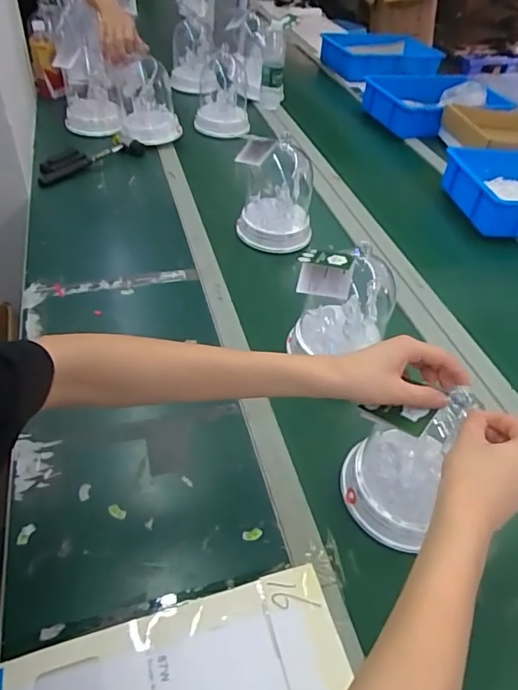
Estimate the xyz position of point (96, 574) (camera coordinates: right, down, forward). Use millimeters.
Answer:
(-172, 242, 512)

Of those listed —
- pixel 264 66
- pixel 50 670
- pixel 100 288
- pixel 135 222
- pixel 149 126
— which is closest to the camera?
pixel 50 670

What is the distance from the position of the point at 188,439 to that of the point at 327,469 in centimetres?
18.7

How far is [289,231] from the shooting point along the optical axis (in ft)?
3.123

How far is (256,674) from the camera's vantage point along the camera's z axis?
0.458 metres

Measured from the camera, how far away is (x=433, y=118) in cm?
142.6

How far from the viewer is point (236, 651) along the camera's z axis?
0.472 meters

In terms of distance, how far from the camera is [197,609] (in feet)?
1.637

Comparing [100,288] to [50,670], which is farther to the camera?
[100,288]

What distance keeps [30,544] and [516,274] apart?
0.984 meters

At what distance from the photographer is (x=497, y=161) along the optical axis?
1.235 m

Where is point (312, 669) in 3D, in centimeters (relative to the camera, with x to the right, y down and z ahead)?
(5.1, 31.2, 46.6)

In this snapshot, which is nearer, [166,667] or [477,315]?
[166,667]

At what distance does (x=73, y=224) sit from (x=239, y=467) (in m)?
0.668

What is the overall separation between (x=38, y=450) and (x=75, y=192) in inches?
26.37

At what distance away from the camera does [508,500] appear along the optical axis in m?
0.366

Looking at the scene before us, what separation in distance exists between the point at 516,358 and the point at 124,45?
42.99 inches

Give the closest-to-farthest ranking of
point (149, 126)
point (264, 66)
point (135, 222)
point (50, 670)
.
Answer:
point (50, 670) < point (135, 222) < point (149, 126) < point (264, 66)

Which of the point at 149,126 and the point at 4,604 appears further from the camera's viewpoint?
the point at 149,126

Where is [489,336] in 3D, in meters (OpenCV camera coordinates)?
(0.495, -0.019, 1.039)

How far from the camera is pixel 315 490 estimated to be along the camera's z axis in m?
0.630

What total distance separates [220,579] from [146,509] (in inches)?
4.67

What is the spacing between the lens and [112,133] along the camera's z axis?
3.984 ft
